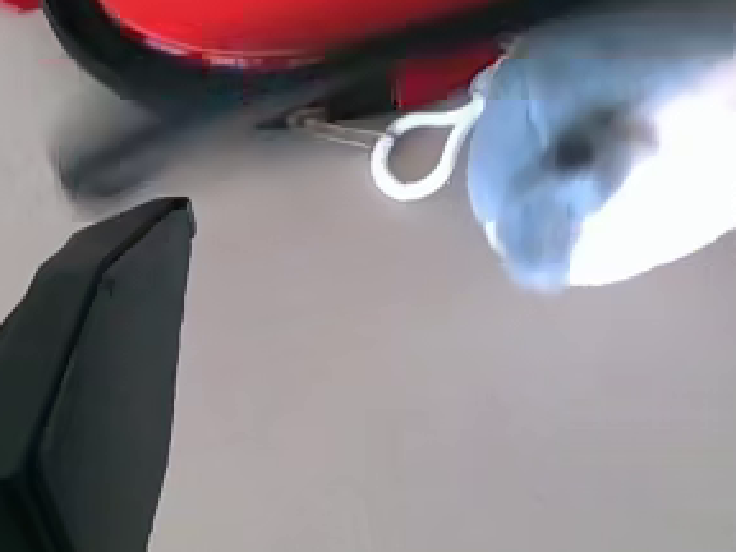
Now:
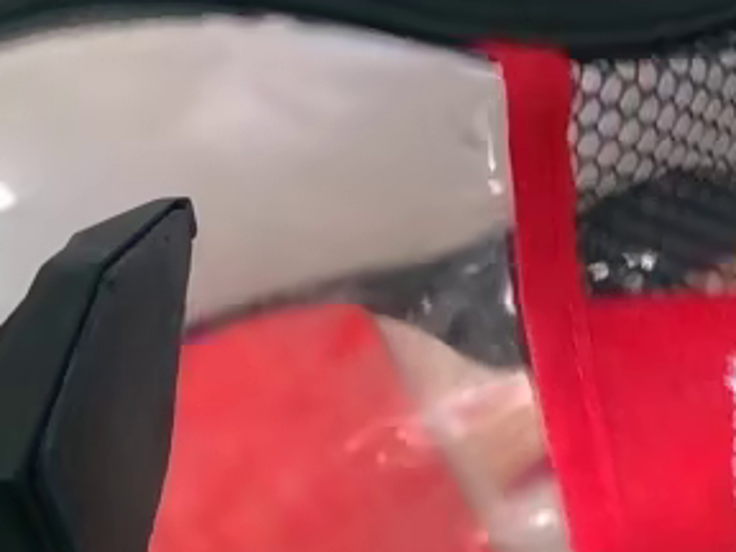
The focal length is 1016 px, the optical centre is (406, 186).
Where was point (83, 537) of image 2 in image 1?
on the gripper
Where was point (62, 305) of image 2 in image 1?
on the gripper
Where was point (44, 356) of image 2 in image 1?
on the gripper
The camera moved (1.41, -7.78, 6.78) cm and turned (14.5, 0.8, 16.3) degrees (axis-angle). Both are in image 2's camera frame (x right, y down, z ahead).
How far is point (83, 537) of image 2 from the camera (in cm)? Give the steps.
Match in image 1: it moves with the camera, so can't triangulate
Depth ≈ 8.2 cm
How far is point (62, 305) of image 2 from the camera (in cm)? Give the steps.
Match in image 1: it moves with the camera, so can't triangulate
Depth ≈ 9.2 cm
